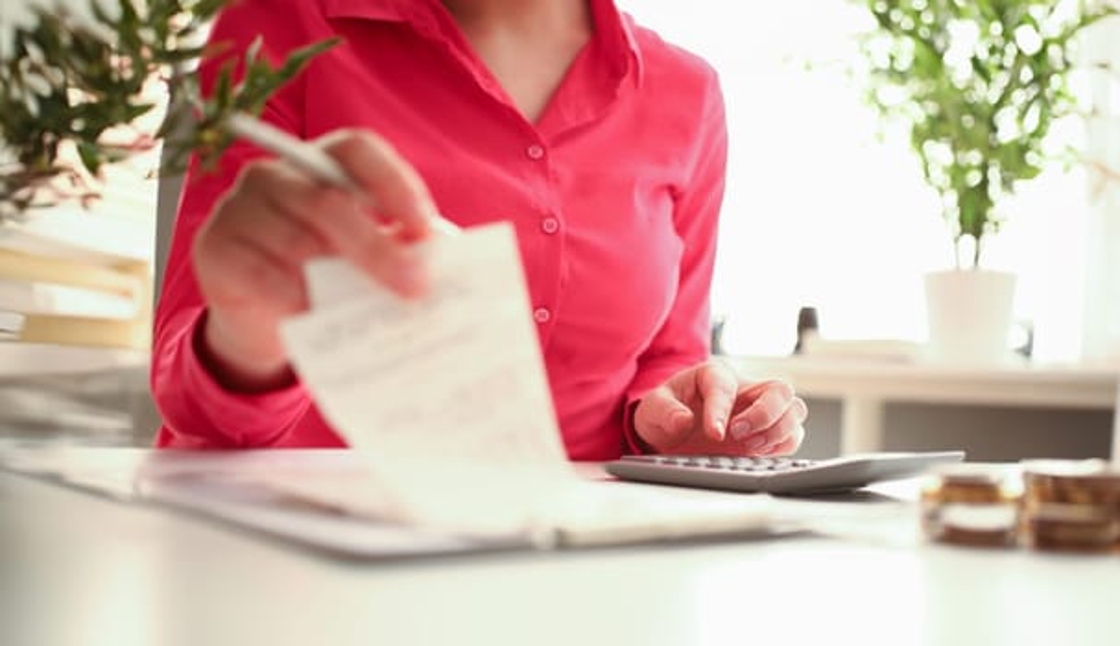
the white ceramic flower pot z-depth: 2.35 metres
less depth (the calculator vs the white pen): the white pen
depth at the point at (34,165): 0.80 metres
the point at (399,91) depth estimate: 1.44 metres
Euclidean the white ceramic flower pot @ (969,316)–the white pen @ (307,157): 1.66 metres
